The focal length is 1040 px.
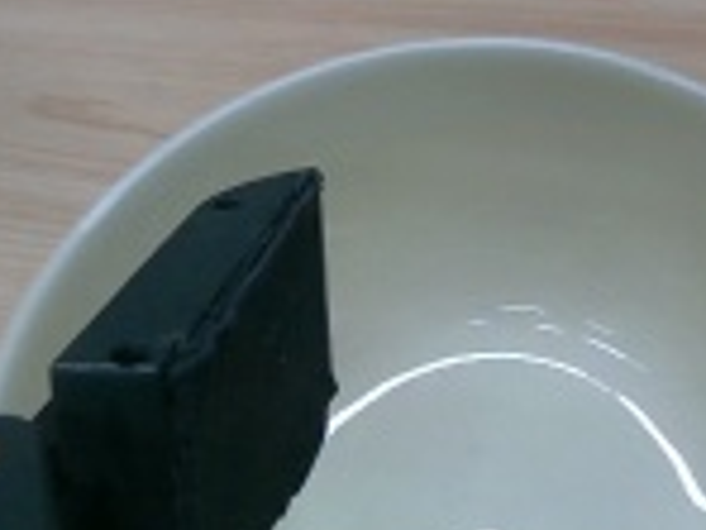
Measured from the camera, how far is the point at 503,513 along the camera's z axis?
0.595 ft

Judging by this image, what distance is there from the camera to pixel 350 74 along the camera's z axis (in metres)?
0.17

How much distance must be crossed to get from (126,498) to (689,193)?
4.38 inches

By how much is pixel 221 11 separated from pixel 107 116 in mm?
42

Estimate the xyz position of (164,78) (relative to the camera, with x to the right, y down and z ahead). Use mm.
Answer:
(-46, -47, 270)

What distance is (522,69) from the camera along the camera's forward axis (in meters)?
0.16

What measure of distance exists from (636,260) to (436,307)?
0.125ft

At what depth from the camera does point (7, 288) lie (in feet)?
0.80

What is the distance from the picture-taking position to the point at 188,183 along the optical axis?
16.3 centimetres

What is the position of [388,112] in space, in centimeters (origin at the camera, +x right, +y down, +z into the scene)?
(0.6, -2.5, 16.9)

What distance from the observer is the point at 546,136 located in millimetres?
168

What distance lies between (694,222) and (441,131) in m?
0.04

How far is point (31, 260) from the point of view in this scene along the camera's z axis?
0.806ft

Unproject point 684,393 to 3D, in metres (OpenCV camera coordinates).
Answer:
(0.057, 0.022, 0.174)

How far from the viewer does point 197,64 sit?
27.1cm

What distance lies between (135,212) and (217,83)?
0.12 meters

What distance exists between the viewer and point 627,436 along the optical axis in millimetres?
179

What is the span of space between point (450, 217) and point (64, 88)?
5.21 inches
